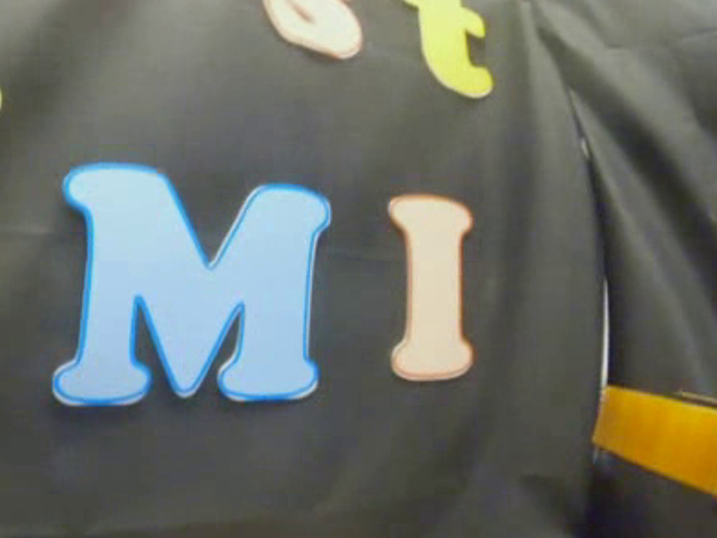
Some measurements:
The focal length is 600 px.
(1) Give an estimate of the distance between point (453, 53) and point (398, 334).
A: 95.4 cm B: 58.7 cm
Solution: B
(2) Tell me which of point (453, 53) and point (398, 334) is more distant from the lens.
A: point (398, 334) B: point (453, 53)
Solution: B
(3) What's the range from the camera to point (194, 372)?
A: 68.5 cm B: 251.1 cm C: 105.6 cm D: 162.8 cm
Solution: A
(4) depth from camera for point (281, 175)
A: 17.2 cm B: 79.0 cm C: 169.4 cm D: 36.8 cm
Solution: B
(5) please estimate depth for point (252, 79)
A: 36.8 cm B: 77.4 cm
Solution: B
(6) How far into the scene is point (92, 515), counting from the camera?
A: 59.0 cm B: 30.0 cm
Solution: A
